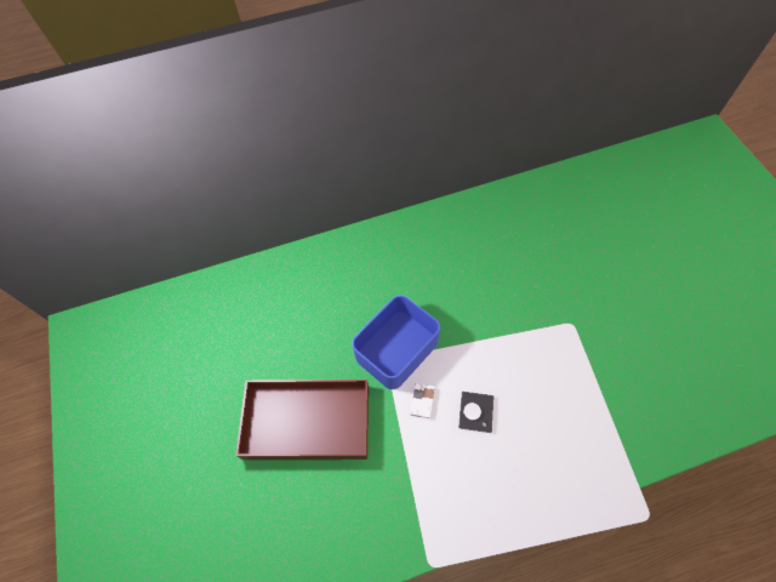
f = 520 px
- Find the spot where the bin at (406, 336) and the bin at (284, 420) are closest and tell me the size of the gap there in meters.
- 0.020m
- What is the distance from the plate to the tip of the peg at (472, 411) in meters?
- 0.008m
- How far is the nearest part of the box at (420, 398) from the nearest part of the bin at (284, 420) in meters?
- 0.081m
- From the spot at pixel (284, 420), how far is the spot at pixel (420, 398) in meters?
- 0.268m
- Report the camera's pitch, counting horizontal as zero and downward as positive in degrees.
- 62 degrees
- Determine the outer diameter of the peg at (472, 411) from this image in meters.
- 0.031m
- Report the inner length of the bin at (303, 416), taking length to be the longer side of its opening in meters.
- 0.230m
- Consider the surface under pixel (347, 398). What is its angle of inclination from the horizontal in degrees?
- 0 degrees
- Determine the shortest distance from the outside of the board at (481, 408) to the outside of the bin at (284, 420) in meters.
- 0.173m
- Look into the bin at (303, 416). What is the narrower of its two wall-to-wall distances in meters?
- 0.136m
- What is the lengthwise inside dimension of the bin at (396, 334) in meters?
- 0.146m
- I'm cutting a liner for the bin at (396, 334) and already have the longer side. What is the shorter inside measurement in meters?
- 0.110m
